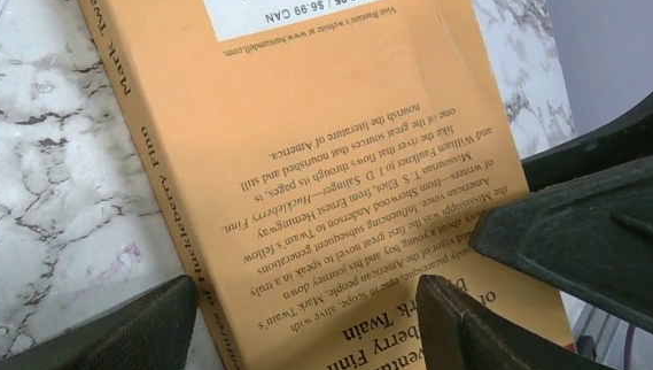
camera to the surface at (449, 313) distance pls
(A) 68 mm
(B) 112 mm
B
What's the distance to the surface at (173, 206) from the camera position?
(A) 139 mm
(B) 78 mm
A
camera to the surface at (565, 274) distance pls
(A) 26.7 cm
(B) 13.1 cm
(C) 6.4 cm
B
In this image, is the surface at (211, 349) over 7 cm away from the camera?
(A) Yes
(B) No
A
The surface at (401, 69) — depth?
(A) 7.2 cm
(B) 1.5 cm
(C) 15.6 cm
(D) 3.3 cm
C
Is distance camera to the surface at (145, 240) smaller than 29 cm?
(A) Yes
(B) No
A
